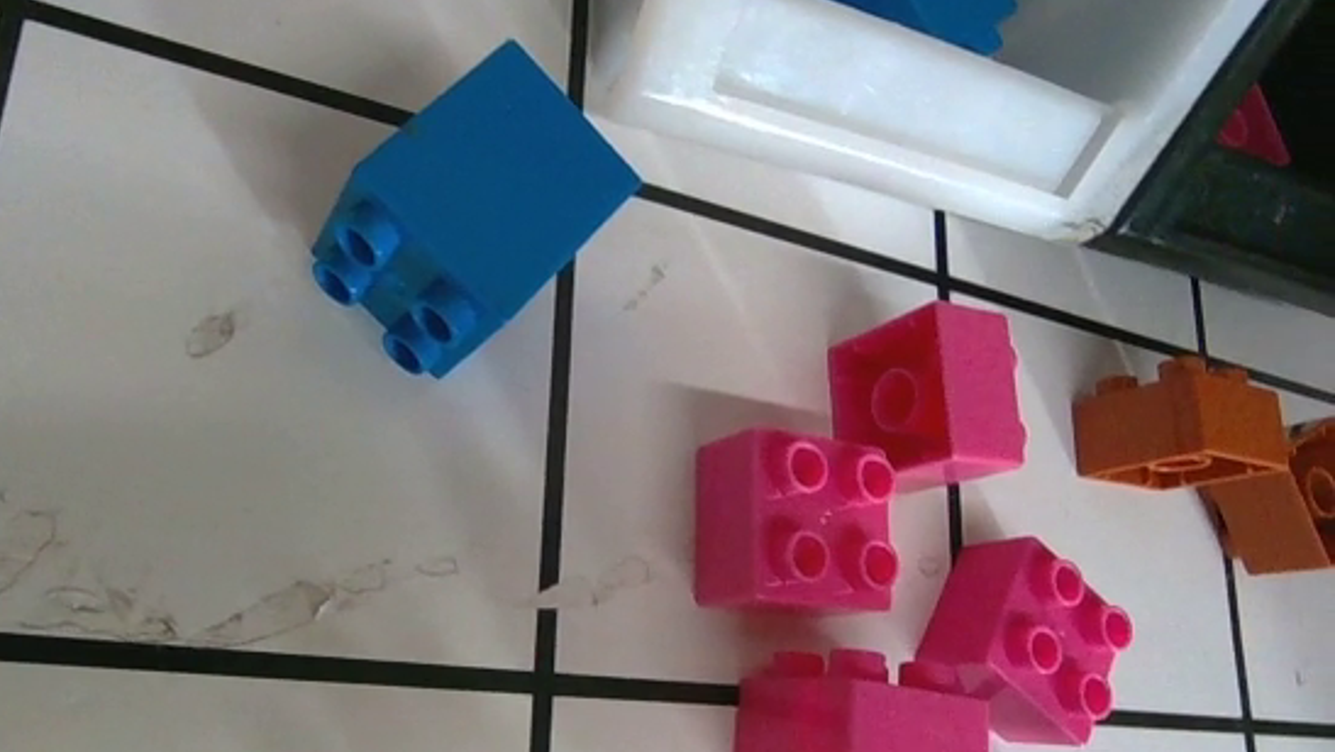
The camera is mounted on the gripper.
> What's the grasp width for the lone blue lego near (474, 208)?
approx. 3.1 cm
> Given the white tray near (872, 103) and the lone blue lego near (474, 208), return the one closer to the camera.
the lone blue lego
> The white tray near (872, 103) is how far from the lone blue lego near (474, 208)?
approx. 8.4 cm
